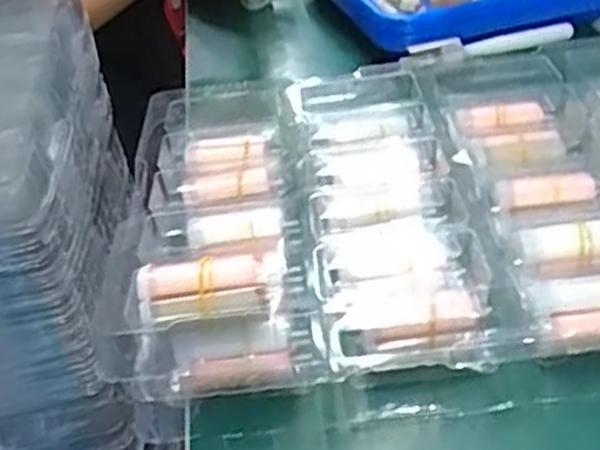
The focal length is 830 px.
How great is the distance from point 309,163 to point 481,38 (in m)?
0.275

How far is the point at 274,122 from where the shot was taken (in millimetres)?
620

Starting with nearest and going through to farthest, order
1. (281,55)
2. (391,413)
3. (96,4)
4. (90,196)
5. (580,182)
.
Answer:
(391,413)
(580,182)
(90,196)
(96,4)
(281,55)

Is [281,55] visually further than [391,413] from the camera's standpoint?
Yes

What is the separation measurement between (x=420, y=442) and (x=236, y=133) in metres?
0.284

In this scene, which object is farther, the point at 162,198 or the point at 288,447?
the point at 162,198

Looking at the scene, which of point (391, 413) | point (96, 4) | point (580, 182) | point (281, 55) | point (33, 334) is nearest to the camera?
point (391, 413)

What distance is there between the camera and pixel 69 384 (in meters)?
0.611

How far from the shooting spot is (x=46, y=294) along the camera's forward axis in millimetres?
564

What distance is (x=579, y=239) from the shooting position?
0.465 meters

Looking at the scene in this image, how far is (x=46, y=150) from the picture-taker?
557mm

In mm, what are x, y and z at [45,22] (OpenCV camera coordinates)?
(-204, -162, 661)

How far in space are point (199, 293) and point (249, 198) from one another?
146 millimetres

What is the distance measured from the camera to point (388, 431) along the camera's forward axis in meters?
0.420

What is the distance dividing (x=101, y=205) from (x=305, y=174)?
0.207 meters

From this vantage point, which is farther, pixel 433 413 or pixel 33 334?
pixel 33 334

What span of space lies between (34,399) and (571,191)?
0.403 metres

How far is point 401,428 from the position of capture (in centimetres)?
42.0

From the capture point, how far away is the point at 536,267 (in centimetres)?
47.0

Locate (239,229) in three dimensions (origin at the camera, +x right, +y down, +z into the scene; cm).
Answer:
(-3.8, 0.3, 51.9)

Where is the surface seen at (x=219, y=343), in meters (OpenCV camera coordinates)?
(-0.041, 0.060, 0.421)

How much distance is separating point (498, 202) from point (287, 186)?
0.451 ft

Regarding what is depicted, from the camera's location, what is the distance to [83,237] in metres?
0.621
